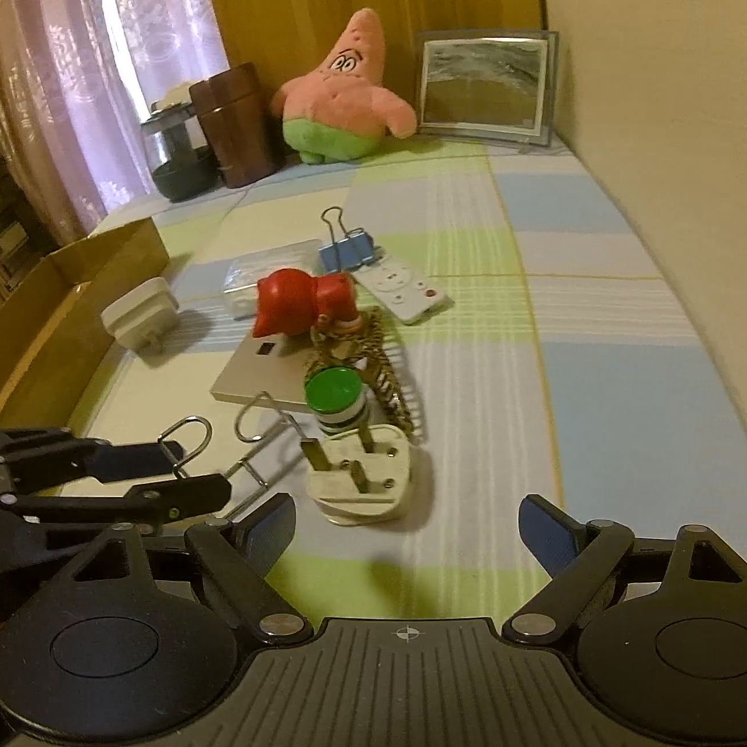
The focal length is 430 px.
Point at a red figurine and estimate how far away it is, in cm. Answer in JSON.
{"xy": [294, 299], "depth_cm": 26.1}
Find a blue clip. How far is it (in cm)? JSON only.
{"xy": [349, 253], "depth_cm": 31.8}
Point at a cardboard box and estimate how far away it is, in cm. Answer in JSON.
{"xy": [70, 284], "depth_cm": 46.3}
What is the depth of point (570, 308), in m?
0.28
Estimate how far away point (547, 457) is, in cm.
20.8
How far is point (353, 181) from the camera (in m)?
0.49
